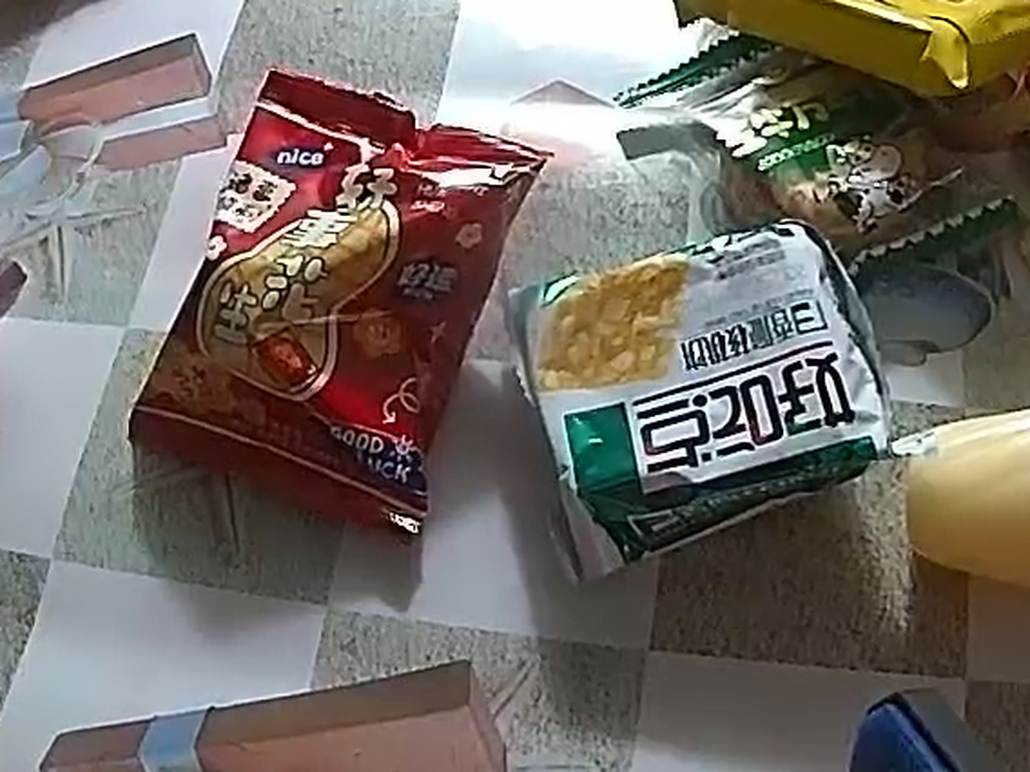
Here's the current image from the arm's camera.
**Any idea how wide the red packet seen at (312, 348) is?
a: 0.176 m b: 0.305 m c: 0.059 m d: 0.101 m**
c

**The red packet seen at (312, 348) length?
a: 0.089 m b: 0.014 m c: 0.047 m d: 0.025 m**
a

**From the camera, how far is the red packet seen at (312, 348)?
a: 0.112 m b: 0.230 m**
b

